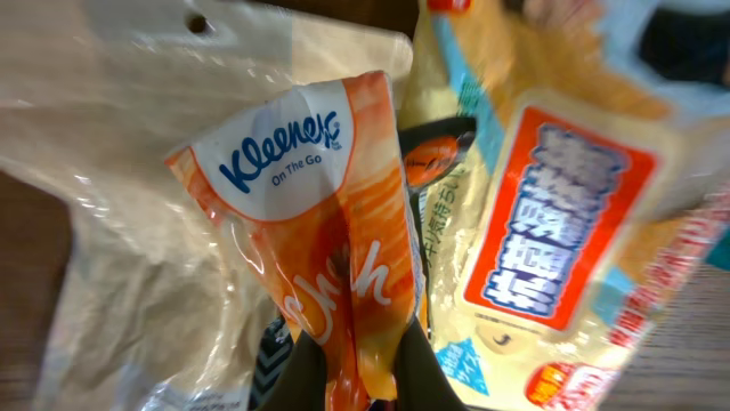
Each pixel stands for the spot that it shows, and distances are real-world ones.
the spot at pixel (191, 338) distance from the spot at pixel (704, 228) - 18.7 centimetres.
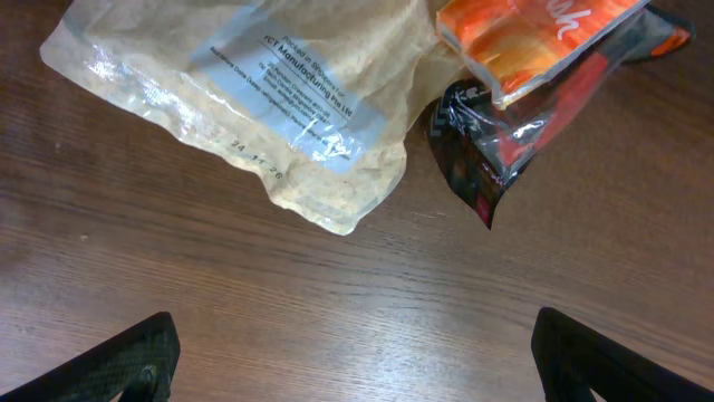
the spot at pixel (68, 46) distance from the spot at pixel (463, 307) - 23.7 centimetres.
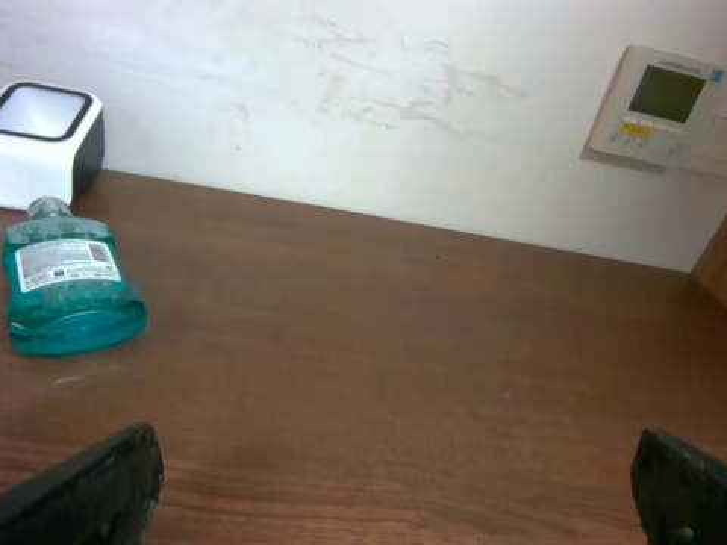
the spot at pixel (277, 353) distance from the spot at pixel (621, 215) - 52.7 centimetres.
